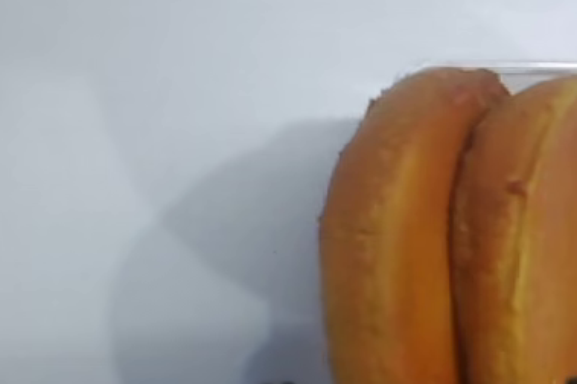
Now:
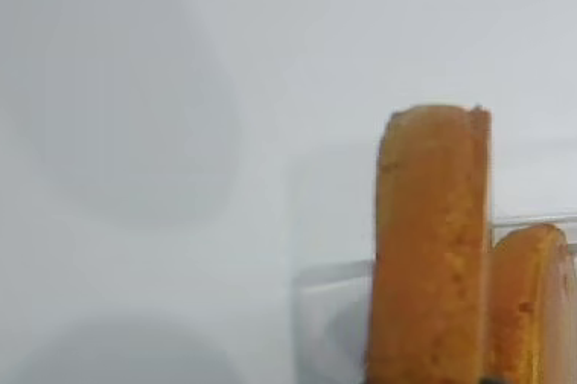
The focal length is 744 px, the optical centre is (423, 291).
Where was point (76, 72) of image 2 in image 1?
out of view
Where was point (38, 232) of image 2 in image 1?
out of view
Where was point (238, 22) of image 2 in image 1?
out of view
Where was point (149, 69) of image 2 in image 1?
out of view
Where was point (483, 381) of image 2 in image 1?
on the gripper
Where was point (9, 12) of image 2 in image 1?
out of view
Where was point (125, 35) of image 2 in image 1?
out of view
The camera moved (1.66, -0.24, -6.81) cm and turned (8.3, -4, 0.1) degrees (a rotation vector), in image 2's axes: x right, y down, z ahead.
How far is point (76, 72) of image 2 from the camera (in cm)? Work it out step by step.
In image 1: out of view, so can't triangulate
Depth by eye ≈ 29.2 cm
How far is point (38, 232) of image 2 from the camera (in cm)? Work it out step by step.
In image 1: out of view, so can't triangulate
Depth by eye ≈ 29.0 cm
